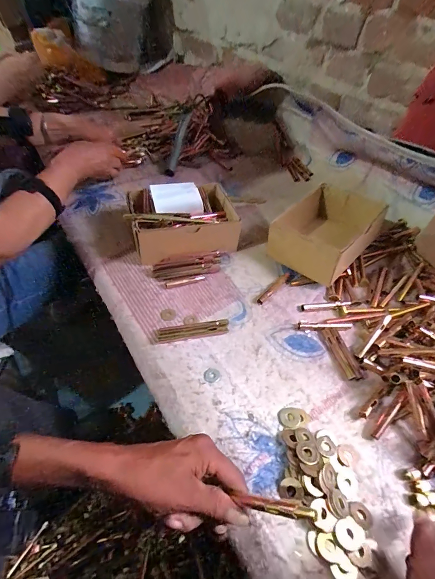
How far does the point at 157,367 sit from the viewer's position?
425mm

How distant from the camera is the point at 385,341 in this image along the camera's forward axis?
453 millimetres

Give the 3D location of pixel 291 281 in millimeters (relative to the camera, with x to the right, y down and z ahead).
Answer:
(130, -15, 542)

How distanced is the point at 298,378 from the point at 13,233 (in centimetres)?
46.2

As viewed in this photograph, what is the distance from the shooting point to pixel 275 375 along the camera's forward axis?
1.403 ft

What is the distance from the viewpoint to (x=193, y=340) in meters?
0.452

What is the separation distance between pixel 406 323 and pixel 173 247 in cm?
38.6

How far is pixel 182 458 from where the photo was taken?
0.282 metres

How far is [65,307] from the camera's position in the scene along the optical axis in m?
0.665

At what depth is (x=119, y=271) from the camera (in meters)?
0.529

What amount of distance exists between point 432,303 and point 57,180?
709mm

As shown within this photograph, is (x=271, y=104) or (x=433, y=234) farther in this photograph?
(x=271, y=104)

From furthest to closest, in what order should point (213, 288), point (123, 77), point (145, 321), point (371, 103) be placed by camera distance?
1. point (123, 77)
2. point (371, 103)
3. point (213, 288)
4. point (145, 321)

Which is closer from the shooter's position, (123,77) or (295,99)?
(295,99)

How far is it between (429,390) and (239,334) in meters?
0.254

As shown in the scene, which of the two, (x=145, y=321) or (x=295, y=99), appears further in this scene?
(x=295, y=99)

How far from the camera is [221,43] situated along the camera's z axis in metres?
1.082

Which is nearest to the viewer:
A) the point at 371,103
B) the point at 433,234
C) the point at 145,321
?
the point at 145,321

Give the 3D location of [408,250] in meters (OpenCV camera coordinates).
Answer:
(0.376, -0.076, 0.612)

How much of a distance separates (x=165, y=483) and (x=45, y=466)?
103mm

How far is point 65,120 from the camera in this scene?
62.4 cm

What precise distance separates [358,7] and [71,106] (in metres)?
0.776

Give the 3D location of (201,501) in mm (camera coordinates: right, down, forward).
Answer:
(-14, 187, 275)
